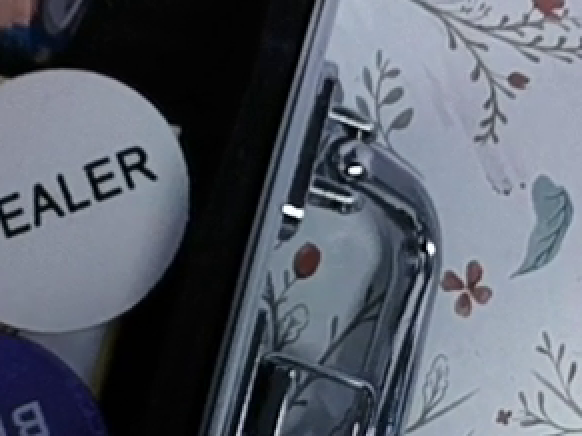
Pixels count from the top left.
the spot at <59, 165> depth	4.4 in
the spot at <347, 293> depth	5.8 in
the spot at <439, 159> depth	6.3 in
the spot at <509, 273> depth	6.2 in
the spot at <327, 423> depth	5.5 in
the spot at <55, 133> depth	4.5 in
